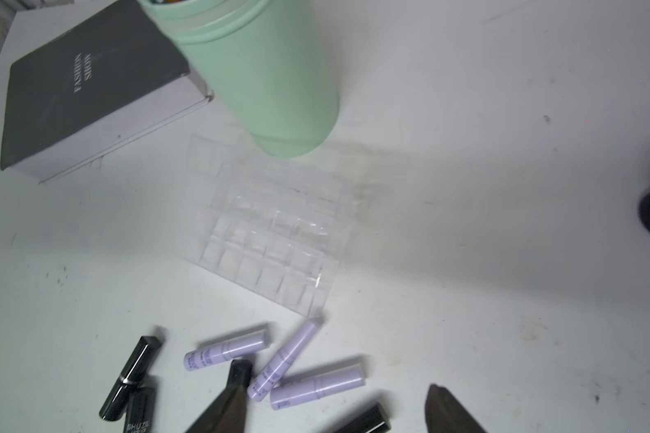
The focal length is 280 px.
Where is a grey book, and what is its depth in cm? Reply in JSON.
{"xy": [108, 82], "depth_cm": 32.3}
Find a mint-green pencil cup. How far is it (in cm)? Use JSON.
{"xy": [250, 43], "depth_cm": 17.6}
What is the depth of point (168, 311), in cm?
28.6
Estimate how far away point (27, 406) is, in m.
0.30
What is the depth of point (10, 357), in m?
0.32
